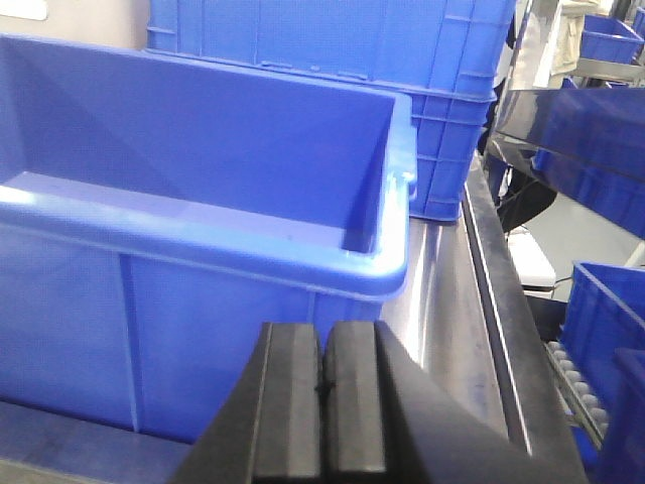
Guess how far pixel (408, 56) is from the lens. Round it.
approx. 57 centimeters
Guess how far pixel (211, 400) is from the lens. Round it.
approx. 30 centimeters
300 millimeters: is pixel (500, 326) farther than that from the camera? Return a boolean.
true
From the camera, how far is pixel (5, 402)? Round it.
approx. 32 centimeters
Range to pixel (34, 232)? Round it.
approx. 25 centimeters
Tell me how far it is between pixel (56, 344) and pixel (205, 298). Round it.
approx. 11 centimeters
